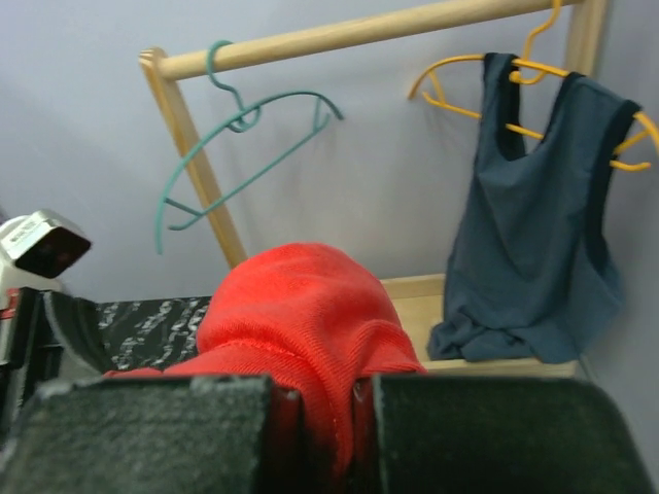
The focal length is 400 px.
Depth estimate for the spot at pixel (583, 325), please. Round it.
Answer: 58 cm
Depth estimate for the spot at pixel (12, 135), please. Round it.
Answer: 78 cm
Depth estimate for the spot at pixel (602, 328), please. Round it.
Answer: 56 cm
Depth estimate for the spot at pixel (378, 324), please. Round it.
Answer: 11 cm
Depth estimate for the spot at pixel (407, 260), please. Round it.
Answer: 90 cm
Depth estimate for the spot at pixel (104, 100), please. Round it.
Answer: 72 cm
